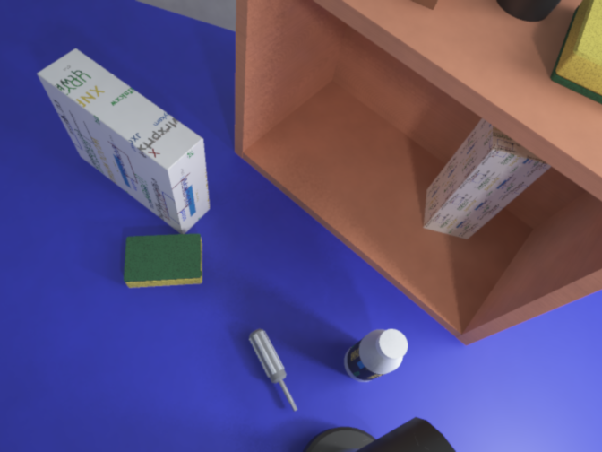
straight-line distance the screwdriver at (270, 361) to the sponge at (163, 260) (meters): 0.188
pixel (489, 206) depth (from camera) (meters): 0.569
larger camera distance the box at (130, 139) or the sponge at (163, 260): sponge
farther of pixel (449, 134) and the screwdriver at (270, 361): pixel (449, 134)
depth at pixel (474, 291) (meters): 0.615
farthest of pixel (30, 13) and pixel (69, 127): pixel (30, 13)
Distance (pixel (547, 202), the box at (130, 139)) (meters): 0.562
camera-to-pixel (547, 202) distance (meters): 0.627
